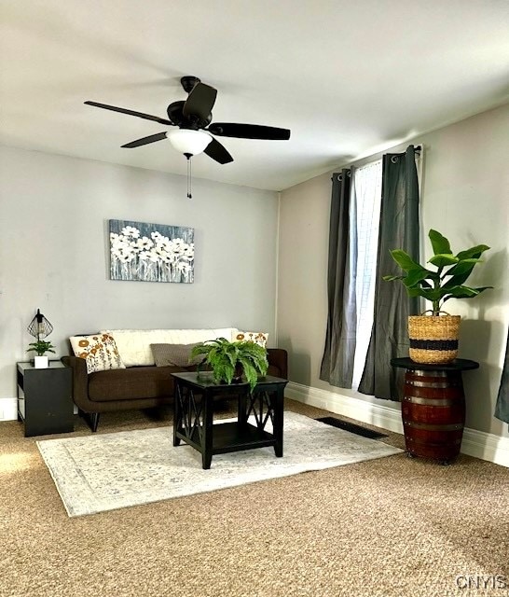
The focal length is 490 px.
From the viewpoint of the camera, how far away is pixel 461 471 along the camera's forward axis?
10.5ft

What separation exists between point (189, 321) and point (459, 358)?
2.88 m

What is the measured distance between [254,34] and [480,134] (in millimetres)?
1978

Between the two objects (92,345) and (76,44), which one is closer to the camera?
(76,44)

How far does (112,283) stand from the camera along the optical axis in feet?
16.3

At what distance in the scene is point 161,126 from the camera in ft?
13.0

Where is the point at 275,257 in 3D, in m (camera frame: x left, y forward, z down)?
(-0.26, 5.99, -0.50)

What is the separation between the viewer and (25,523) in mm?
2336

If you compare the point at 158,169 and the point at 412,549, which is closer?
the point at 412,549

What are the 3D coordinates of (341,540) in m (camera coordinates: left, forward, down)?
(-0.40, 2.23, 1.11)

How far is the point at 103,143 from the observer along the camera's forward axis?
4.34 m

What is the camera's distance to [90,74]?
3.07 metres

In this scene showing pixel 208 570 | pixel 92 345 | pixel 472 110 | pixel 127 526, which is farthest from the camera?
pixel 92 345

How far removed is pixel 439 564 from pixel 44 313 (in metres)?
3.92

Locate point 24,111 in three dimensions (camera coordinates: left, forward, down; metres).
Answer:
(1.73, 3.66, -1.41)

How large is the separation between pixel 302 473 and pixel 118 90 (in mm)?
2824

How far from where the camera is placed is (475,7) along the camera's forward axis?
2.33 meters

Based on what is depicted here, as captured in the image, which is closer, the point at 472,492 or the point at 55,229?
the point at 472,492

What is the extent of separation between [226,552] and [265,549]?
17cm

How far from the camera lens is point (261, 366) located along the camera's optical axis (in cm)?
336

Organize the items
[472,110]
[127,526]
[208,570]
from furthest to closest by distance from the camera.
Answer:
[472,110] → [127,526] → [208,570]

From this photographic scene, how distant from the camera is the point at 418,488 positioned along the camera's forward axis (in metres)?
2.87

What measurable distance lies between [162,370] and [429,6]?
3.32 metres
